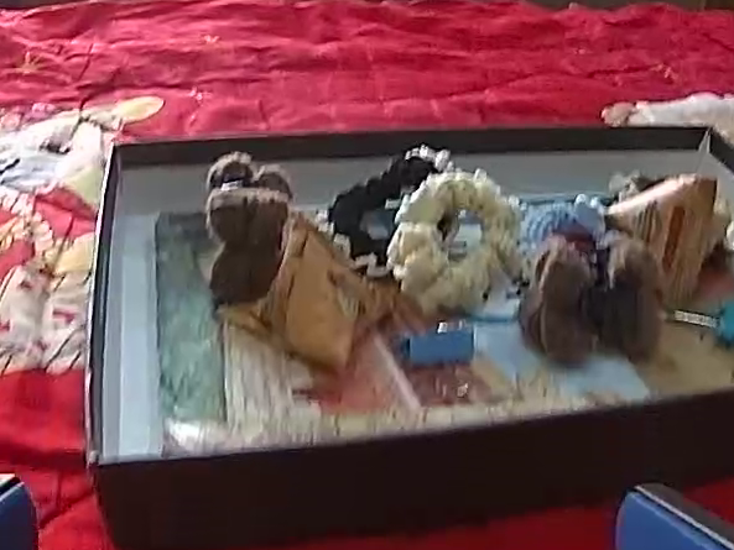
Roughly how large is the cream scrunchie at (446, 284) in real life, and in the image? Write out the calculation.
Real size ≈ 5.0 cm
Opposite edges: (410, 194), (490, 284)
Size in the image = √((490 - 410)² + (284 - 194)²) = 120 px
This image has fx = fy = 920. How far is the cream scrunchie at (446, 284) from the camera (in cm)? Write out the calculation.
Depth = focal length · real size / size in the image = 920 · 5.0 / 120 = 38.3 cm
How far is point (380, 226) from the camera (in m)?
0.42
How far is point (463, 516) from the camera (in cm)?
27.7
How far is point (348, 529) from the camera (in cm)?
27.0
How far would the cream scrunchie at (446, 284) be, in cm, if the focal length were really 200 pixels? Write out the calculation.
Depth = focal length · real size / size in the image = 200 · 5.0 / 120 = 8.3 cm
